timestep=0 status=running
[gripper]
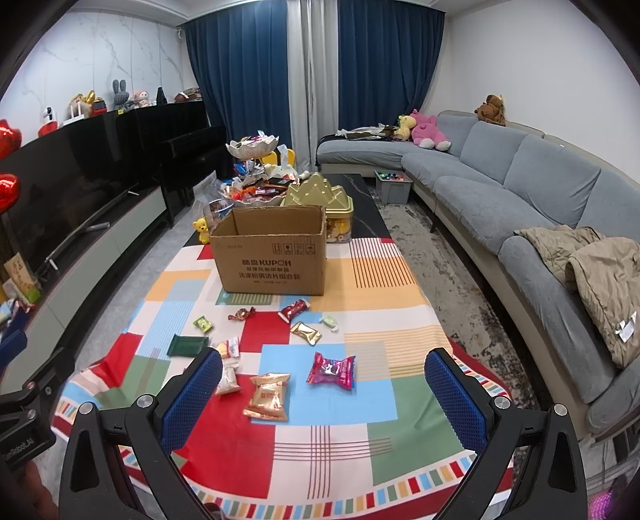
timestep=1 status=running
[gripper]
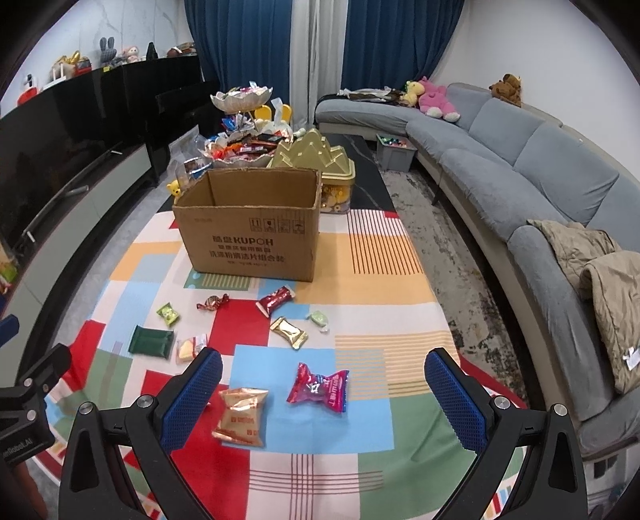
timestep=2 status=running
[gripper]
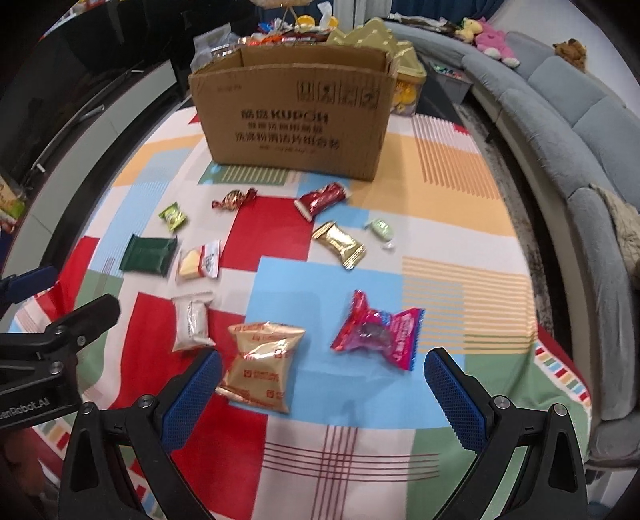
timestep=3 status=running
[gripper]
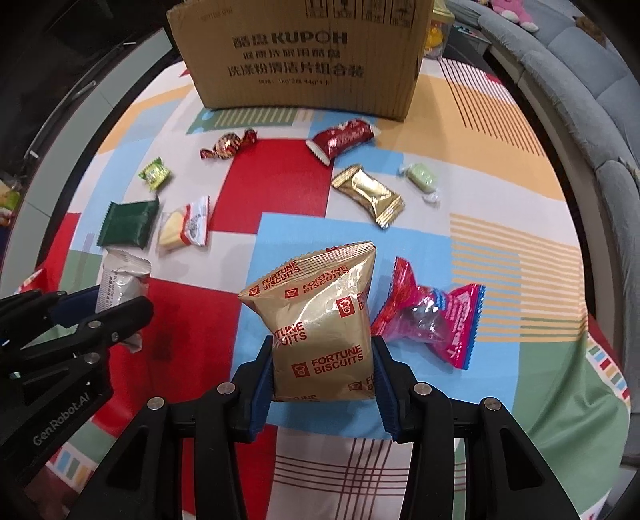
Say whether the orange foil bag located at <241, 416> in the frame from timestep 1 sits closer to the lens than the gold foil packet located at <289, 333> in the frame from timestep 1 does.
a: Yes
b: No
a: Yes
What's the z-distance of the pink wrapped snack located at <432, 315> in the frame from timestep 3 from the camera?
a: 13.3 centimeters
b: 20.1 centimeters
a: 13.3 centimeters
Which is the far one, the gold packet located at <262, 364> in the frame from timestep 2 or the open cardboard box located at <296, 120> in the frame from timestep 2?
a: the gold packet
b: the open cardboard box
b: the open cardboard box
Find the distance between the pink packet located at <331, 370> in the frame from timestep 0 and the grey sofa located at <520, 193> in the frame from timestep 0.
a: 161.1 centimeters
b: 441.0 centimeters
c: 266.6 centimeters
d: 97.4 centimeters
a: 161.1 centimeters
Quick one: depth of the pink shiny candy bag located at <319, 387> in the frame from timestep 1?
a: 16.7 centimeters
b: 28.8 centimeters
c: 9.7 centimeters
b: 28.8 centimeters
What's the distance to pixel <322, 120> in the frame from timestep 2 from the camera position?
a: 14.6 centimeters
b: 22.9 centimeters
b: 22.9 centimeters
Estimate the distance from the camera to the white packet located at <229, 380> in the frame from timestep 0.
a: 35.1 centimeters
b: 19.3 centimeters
a: 35.1 centimeters
